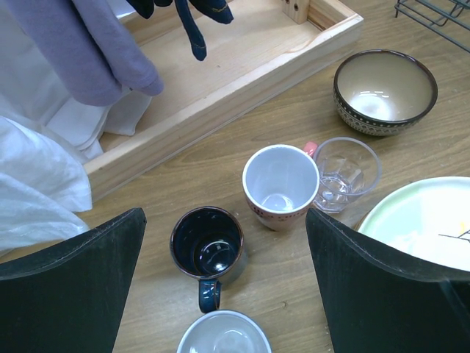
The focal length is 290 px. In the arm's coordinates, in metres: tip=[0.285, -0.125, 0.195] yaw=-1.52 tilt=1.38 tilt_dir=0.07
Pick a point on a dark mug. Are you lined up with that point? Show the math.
Dark mug: at (206, 242)
Going straight down, the gripper lands at: (240, 264)
Error right in the image ≈ -0.038 m
Error up in the image ≈ 0.034 m
Image right, in the arm's axes = (cos(yaw), sin(yaw)) = (cos(-1.52), sin(-1.52)) = (0.051, -0.999)
Image up, in the arm's axes = (-sin(yaw), cos(yaw)) = (0.999, 0.051)
Move = error right × image right + error up × image up = -0.038 × (0.051, -0.999) + 0.034 × (0.999, 0.051) = (0.032, 0.040) m
Goal = tip + move = (0.285, -0.125) + (0.032, 0.040) = (0.317, -0.085) m
Length of the move = √(0.032² + 0.040²) = 0.051 m
Lined up (within 0.02 m)? 0.051 ≥ 0.02, so no
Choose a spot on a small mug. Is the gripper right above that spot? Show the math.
Small mug: at (281, 176)
Going straight down, the gripper lands at: (240, 264)
Error right in the image ≈ 0.044 m
Error up in the image ≈ 0.094 m
Image right, in the arm's axes = (cos(yaw), sin(yaw)) = (cos(-1.52), sin(-1.52)) = (0.051, -0.999)
Image up, in the arm's axes = (-sin(yaw), cos(yaw)) = (0.999, 0.051)
Move = error right × image right + error up × image up = 0.044 × (0.051, -0.999) + 0.094 × (0.999, 0.051) = (0.096, -0.039) m
Goal = tip + move = (0.285, -0.125) + (0.096, -0.039) = (0.381, -0.164) m
Length of the move = √(0.096² + (-0.039)²) = 0.104 m
Lined up (within 0.02 m)? 0.104 ≥ 0.02, so no
